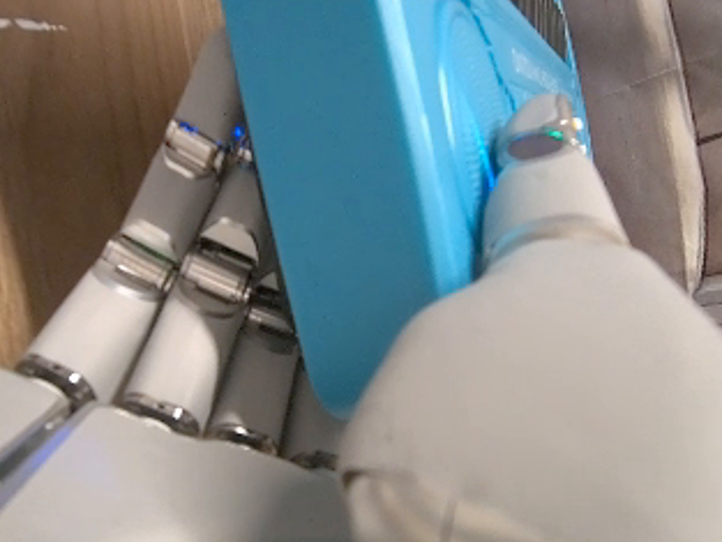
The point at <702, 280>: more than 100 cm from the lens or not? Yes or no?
No.
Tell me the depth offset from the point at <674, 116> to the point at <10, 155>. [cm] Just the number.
-53.9
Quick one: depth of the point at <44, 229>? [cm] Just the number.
16.2
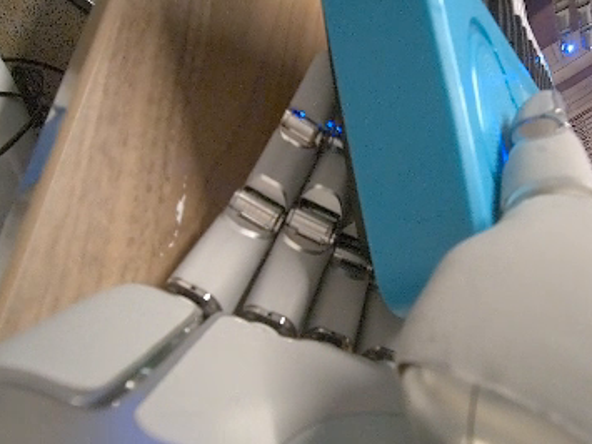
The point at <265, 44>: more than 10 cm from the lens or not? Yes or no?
Yes.
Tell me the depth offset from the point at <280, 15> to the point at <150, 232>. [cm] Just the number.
-7.1
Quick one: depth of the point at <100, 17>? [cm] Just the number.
14.9
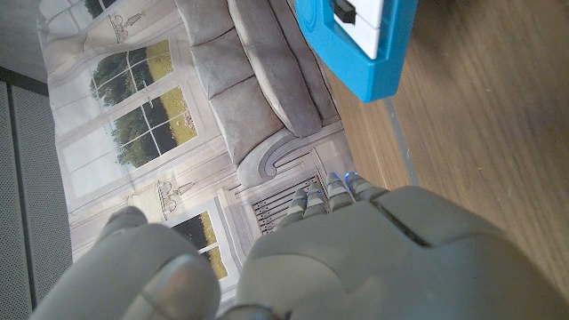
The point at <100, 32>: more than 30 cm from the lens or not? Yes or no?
Yes.
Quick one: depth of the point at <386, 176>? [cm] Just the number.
32.5
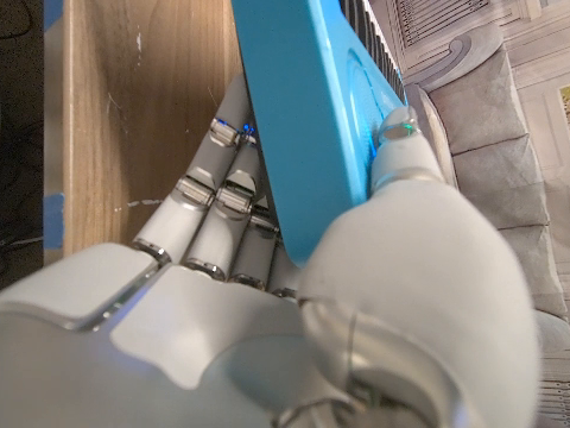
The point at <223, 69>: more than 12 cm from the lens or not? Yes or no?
Yes.
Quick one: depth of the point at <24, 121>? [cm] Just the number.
80.8
